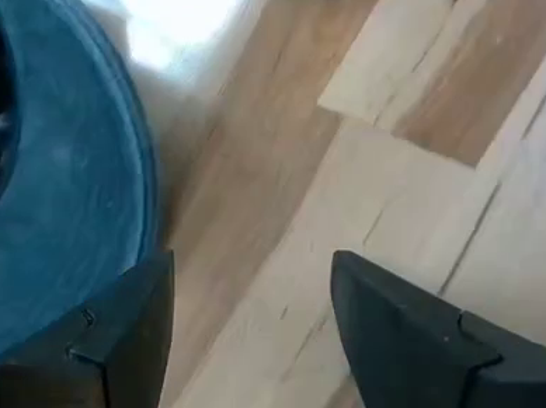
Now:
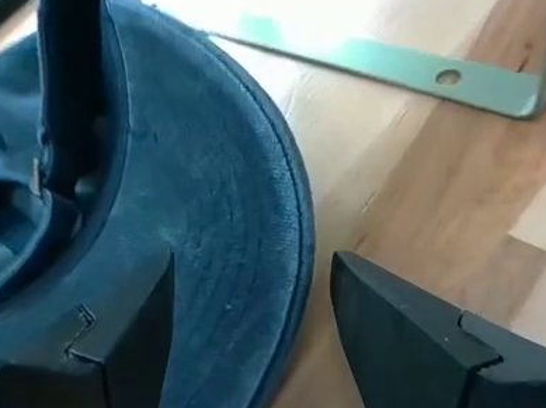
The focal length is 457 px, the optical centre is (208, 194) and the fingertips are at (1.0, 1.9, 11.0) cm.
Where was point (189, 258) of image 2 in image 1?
[79, 170]
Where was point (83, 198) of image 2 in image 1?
[0, 133]
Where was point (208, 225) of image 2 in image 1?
[87, 143]
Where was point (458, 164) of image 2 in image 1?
[285, 47]
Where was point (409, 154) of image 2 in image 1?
[249, 44]
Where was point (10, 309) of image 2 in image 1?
out of view
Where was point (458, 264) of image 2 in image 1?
[279, 137]
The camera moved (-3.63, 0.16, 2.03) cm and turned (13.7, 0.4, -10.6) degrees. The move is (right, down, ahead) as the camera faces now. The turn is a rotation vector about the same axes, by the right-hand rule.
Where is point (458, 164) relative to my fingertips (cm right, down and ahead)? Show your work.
Same point in image 1: (285, 47)
Lens distortion: small
Without the rotation = (285, 47) rotated by (-13.7, -0.4, 10.6) degrees = (293, 176)
Parallax in x = 293 - 458 = -165 px
Pixels from centre = 293 - 208 = 85 px
Depth = (focal length * move right - pixels from centre * move ahead) / parallax = (457 * (-3.63) - 85 * 2.03) / (-165) = (-1658.91 - 172.55) / (-165) = -1831.46 / (-165) = 11.1 cm
Right of the camera = (x - centre x) * depth / focal length = (458 - 208) * 11.1 / 457 = 6.1 cm
Down from the camera = (y - centre y) * depth / focal length = (164 - 194) * 11.1 / 457 = -0.7 cm
From the fingertips = (right, down, depth) - fingertips = (6.1, -0.7, 11.1) - (1.0, 1.9, 11.0) = (5.1, -2.6, 0.1) cm
Is that point where the fingertips would close? no
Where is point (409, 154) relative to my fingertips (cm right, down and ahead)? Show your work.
Same point in image 1: (249, 44)
Lens distortion: small
Without the rotation = (249, 44) rotated by (-13.7, -0.4, 10.6) degrees = (260, 167)
Parallax in x = 260 - 409 = -149 px
Pixels from centre = 260 - 208 = 52 px
Depth = (focal length * move right - pixels from centre * move ahead) / parallax = (457 * (-3.63) - 52 * 2.03) / (-149) = (-1658.91 - 105.56) / (-149) = -1764.47 / (-149) = 11.8 cm
Right of the camera = (x - centre x) * depth / focal length = (409 - 208) * 11.8 / 457 = 5.2 cm
Down from the camera = (y - centre y) * depth / focal length = (154 - 194) * 11.8 / 457 = -1.0 cm
From the fingertips = (right, down, depth) - fingertips = (5.2, -1.0, 11.8) - (1.0, 1.9, 11.0) = (4.2, -2.9, 0.8) cm
Is that point where the fingertips would close? no
